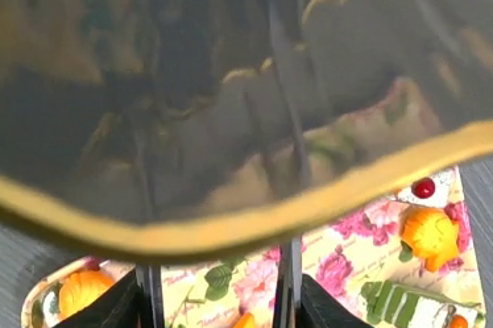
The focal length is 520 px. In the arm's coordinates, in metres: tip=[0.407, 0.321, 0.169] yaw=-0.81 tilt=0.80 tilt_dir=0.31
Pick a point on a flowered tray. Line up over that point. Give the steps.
Flowered tray: pixel (355, 252)
Where the gripper would land: (114, 209)
Error right in the image ≈ 0.161 m
Error up in the image ≈ -0.038 m
Image right, in the arm's axes = (cos(yaw), sin(yaw)) = (cos(-0.81), sin(-0.81)) = (0.689, -0.724)
Image up, in the arm's axes = (-sin(yaw), cos(yaw)) = (0.724, 0.689)
Move = error right * image right + error up * image up = 0.161 * (0.689, -0.724) + (-0.038) * (0.724, 0.689) = (0.083, -0.143) m
Target = tip + move = (0.407, 0.321) + (0.083, -0.143) = (0.490, 0.178) m
Distance to move = sqrt(0.083^2 + (-0.143)^2) = 0.165 m
Lined up already (within 0.02 m)? 0.165 >= 0.02, so no
